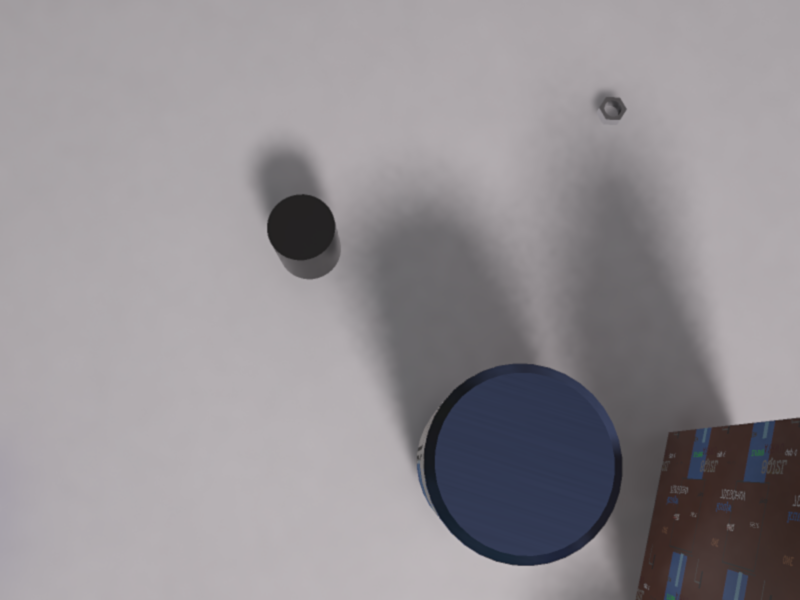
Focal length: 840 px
The segment joining the can at (521, 464) and the nut at (615, 104) has a length of 9.0 inches.
In camera coordinates, the surface at (491, 455) has a depth of 12.2 inches.
Looking at the can at (521, 464) and the nut at (615, 104), the one further back is the nut.
The surface at (758, 441) and the surface at (174, 250) are 11.4 inches apart.
The surface at (755, 409) and the cylinder at (304, 236) sit about 9.5 inches from each other.
The range from the camera to the cylinder at (304, 236) is 15.6 inches.
